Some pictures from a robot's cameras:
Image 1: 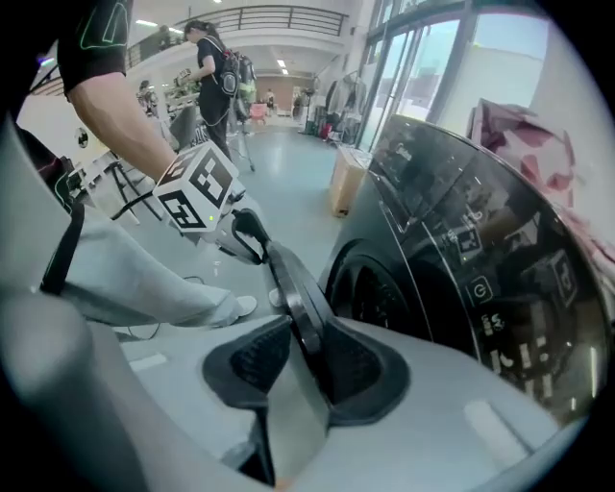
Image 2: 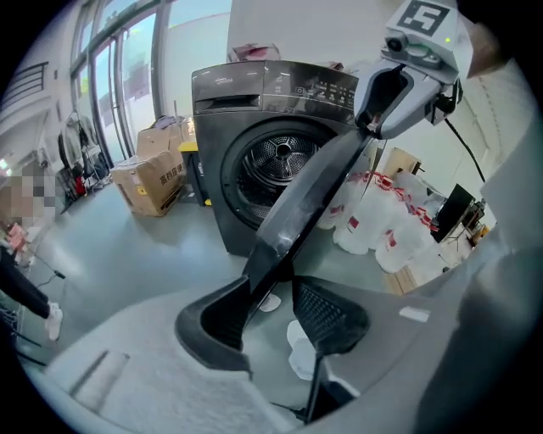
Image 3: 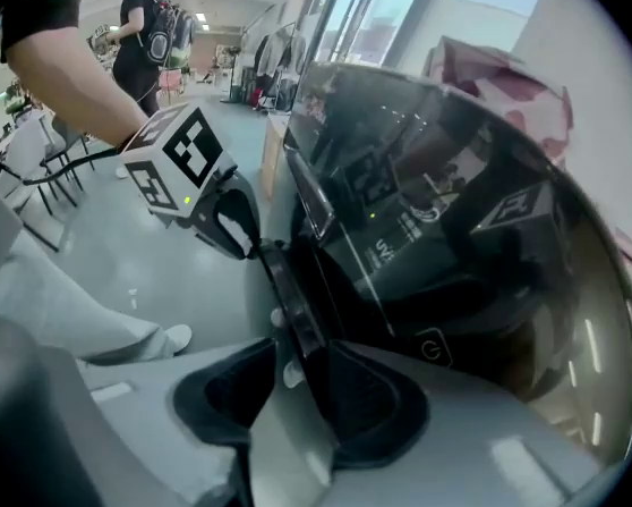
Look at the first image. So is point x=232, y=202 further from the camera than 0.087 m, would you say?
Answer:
Yes
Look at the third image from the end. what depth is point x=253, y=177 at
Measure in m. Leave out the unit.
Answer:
1.56
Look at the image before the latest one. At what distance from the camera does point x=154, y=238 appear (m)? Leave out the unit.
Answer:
0.77
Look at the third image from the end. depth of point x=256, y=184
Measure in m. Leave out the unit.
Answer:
1.47
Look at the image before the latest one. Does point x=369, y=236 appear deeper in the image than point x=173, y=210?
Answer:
No
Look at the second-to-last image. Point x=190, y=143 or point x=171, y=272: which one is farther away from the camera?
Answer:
point x=190, y=143
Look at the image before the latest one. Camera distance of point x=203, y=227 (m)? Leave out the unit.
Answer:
0.91
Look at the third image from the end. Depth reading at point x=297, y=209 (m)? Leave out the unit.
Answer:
1.29
